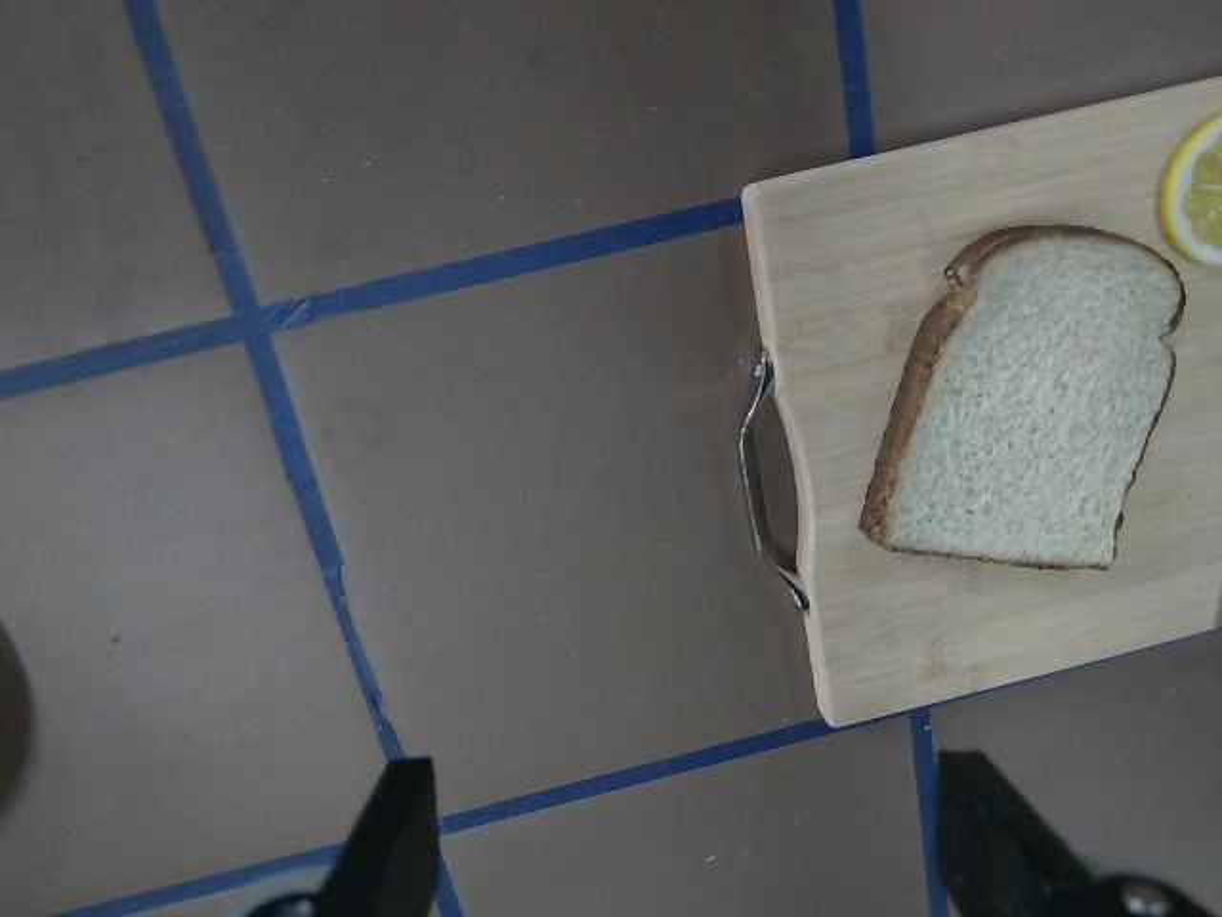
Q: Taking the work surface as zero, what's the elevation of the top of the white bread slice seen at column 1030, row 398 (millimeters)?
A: Approx. 28 mm.
